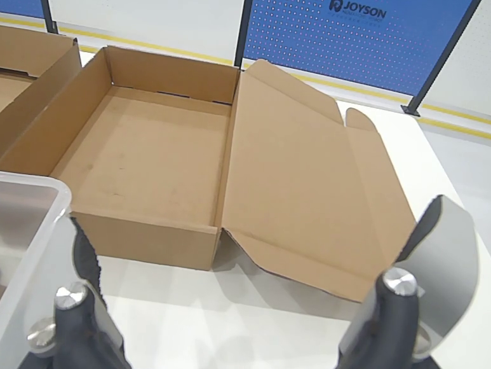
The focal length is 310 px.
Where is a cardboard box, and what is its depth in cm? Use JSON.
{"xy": [169, 153], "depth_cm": 41.4}
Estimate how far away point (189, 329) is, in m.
0.268
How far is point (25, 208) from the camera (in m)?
0.243
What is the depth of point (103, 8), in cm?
219.7
